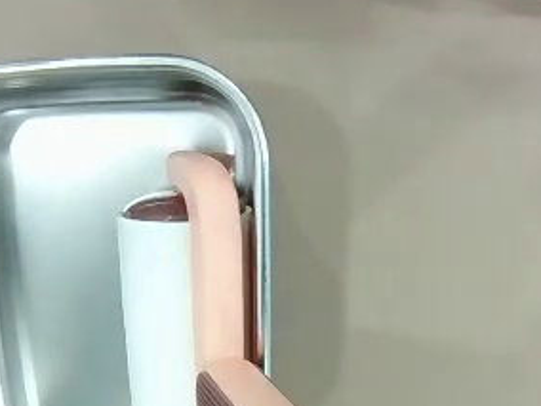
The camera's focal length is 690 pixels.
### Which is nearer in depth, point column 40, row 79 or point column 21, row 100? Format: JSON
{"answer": "point column 40, row 79"}

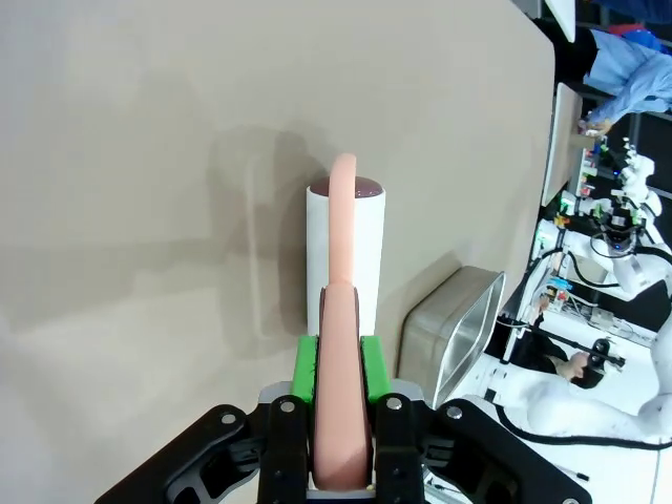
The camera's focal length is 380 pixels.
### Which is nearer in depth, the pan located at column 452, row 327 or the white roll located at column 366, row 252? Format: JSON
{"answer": "white roll"}

